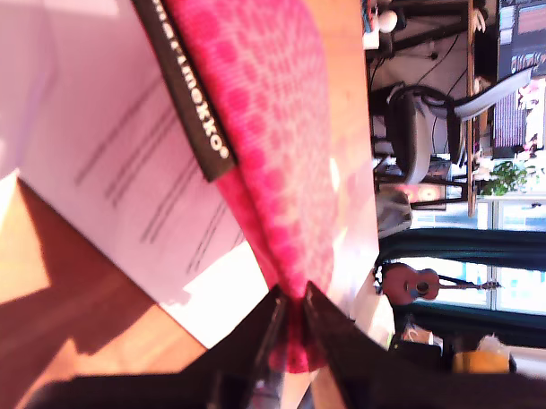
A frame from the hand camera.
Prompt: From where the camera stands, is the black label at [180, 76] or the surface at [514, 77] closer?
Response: The black label at [180, 76]

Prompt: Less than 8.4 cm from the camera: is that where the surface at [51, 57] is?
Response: No

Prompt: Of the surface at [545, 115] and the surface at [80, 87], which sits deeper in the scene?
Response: The surface at [545, 115]

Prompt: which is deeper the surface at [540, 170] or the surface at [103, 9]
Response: The surface at [540, 170]

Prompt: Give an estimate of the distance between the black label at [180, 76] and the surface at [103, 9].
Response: Roughly 8.6 cm

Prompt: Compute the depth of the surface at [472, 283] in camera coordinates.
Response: Roughly 328.9 cm

